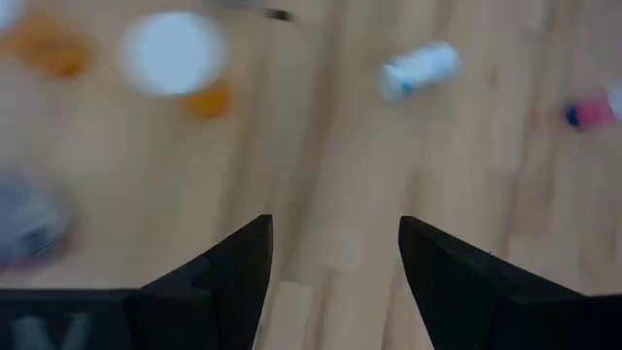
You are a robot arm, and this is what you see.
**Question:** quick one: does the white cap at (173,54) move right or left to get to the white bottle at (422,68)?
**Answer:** right

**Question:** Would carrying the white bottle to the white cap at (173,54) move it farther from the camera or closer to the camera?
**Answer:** closer

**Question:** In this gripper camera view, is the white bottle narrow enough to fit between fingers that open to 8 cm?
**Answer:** yes

